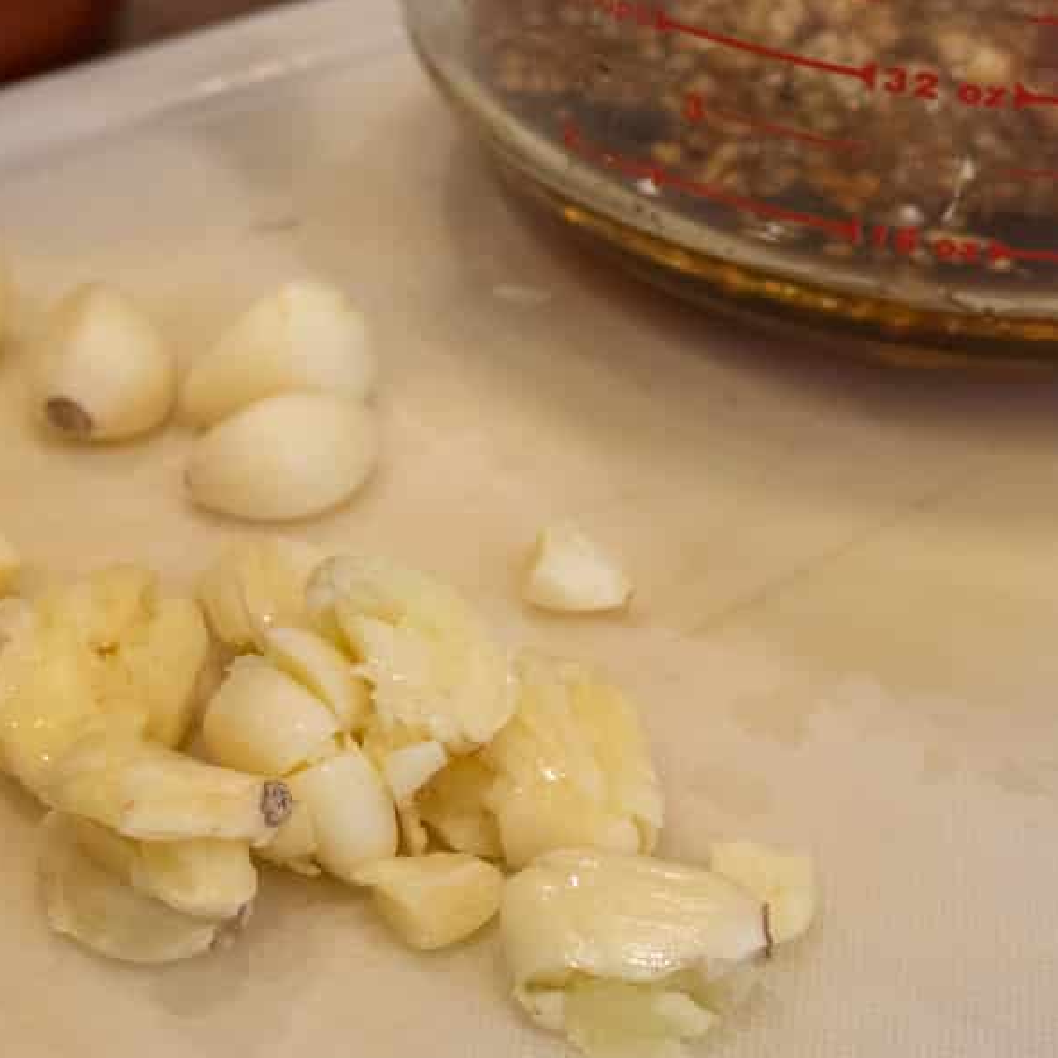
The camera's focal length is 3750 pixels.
Quick one: depth of the peeled garlic clove at pixel x=626, y=951 (millimeters)? Format: JSON

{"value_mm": 372}

